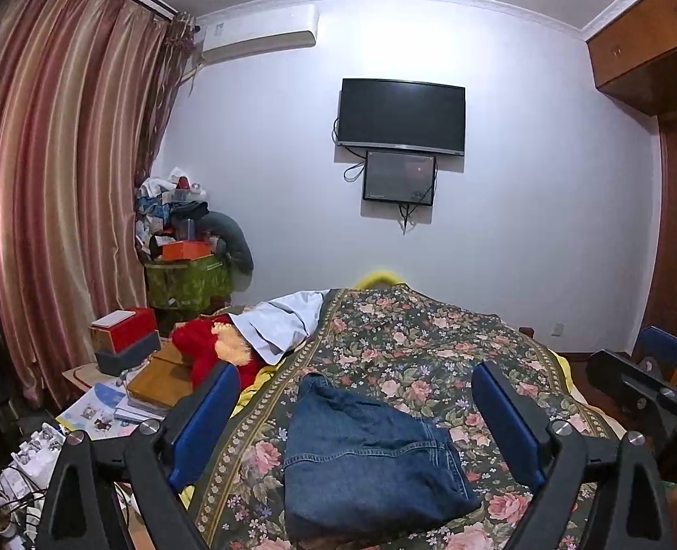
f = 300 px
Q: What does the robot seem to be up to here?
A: It seems to be folding a denim garment.
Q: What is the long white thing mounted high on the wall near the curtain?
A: An air conditioner
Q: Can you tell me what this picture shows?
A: A cluttered bedroom with a robot's two dark arms reaching over a bed, where a piece of denim lies folded, and screens mounted on the far wall.
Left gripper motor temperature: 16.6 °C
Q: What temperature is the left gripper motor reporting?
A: 16.6 °C
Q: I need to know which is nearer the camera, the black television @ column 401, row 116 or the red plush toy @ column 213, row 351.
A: the red plush toy
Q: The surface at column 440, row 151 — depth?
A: 5.1 ft
